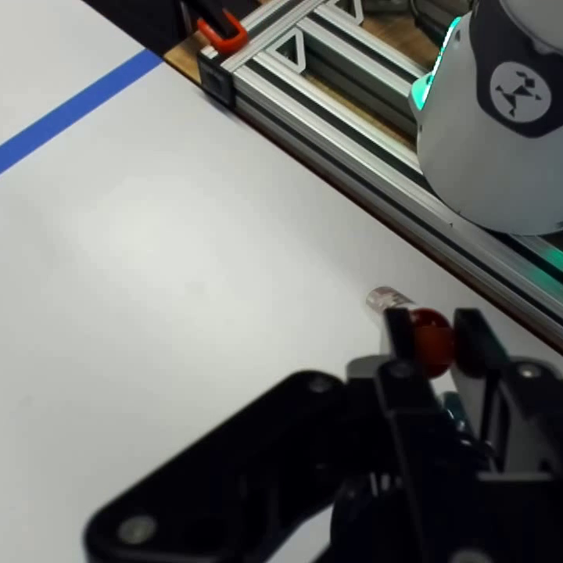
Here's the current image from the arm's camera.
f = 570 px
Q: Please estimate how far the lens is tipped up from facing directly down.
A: 26°
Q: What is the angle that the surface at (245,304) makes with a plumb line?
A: 90°
